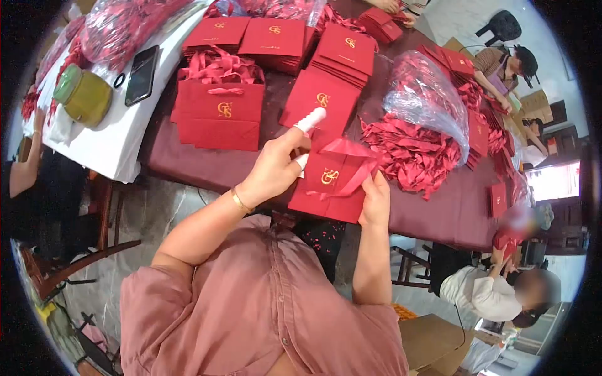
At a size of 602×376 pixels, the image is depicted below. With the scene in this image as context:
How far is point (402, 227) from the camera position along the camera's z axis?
442 millimetres

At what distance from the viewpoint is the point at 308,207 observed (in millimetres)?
316

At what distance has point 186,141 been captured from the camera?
1.135 feet

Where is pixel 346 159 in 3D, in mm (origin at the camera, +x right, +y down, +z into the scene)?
(76, -47, 313)

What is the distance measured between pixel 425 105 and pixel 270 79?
38.0 cm

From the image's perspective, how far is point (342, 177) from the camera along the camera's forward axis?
32.2 centimetres

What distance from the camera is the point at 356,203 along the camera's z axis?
333mm

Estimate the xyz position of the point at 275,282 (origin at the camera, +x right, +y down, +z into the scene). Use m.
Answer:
(-0.039, 0.147, 0.269)

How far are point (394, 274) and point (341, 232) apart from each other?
3.420 feet

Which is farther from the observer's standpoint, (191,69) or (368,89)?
(368,89)

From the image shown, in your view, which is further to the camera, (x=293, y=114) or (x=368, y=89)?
(x=368, y=89)

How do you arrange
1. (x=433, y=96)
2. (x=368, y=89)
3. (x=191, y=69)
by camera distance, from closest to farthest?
(x=191, y=69) < (x=433, y=96) < (x=368, y=89)

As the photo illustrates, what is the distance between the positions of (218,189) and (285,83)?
0.901ft

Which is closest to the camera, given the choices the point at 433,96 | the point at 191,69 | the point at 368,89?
the point at 191,69

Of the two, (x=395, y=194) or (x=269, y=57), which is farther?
(x=395, y=194)

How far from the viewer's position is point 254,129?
0.342 meters

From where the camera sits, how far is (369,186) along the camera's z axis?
0.307 meters

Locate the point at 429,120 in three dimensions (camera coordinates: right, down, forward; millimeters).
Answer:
(322, -166, 380)

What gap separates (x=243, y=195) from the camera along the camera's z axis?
260 millimetres

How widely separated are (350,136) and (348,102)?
8.0 centimetres

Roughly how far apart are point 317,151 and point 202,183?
0.868 feet

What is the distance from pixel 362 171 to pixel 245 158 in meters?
0.224

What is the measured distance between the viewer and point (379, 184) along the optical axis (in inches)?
12.67
